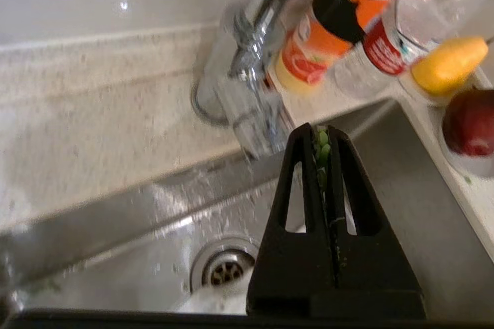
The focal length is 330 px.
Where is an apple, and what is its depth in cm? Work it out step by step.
Pixel: (475, 120)
Edges: (476, 157), (477, 88)
Apparent span = √((477 - 476)² + (157 - 88)²) = 69 px
True span ≈ 8.5 cm
Depth = focal length × true span / apparent span = 330 × 8.5 / 69 = 40.7 cm
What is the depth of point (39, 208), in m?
0.23
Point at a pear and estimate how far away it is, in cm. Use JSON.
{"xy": [447, 63], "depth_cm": 40.8}
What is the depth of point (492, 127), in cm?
38.8
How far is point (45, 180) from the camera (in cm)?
24.1
